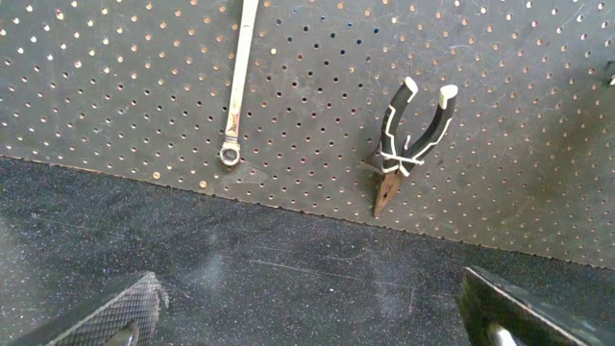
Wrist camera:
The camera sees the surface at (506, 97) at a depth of 31cm.
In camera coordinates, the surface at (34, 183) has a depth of 32cm.
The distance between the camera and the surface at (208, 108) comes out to 32cm.
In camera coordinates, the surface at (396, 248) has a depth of 36cm.
